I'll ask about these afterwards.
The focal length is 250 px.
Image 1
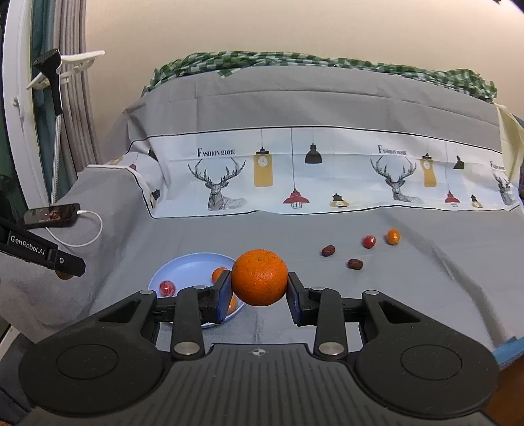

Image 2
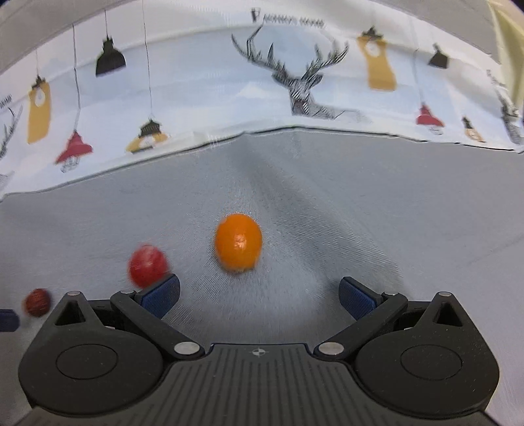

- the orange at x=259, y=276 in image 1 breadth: 1.2 inches.
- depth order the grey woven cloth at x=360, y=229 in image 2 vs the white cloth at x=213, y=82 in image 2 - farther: The white cloth.
